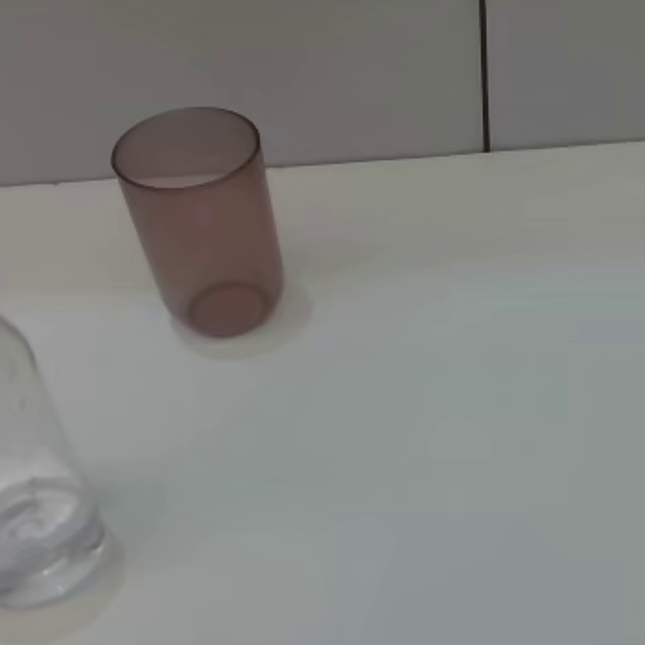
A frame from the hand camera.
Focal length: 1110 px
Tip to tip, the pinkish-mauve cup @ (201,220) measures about 12 cm.
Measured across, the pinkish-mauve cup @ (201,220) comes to 7 cm.
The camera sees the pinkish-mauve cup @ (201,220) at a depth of 53 cm.
